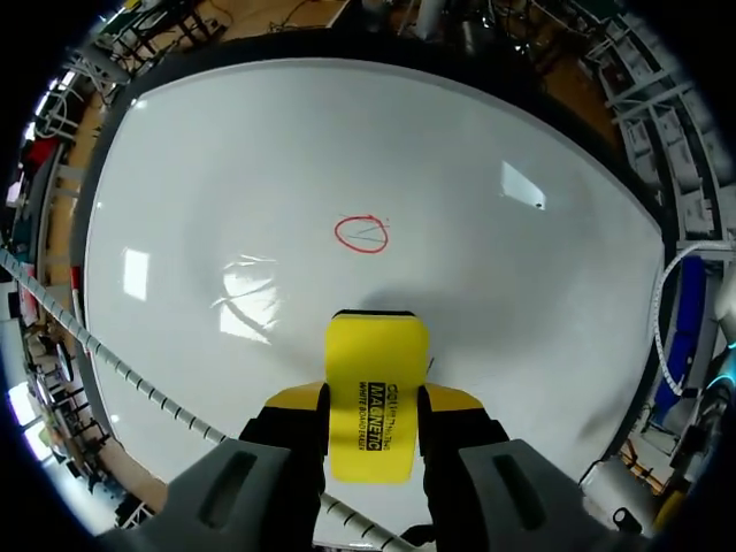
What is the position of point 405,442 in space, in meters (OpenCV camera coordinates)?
(0.016, 0.081, 0.102)

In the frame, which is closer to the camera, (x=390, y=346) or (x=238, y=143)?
(x=390, y=346)

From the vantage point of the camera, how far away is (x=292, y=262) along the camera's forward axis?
15.9 cm

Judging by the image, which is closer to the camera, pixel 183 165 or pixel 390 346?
pixel 390 346

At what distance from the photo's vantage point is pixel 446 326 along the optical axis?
16.7 centimetres

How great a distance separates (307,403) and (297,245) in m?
0.11

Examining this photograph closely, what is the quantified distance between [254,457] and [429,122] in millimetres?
217

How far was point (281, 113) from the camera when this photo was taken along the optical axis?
150mm

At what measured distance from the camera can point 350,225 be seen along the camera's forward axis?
0.16m

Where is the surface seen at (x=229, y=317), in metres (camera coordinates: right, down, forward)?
(-0.110, 0.028, 0.160)

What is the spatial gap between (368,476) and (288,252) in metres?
0.15

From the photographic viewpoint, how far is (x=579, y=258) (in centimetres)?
16.9

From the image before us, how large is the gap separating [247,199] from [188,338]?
0.13 m

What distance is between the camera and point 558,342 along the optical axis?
173 millimetres

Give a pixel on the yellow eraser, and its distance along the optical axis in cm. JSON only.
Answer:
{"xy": [377, 391], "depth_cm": 10.1}

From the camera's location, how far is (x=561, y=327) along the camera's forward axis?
172mm

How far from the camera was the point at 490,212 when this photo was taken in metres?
0.16
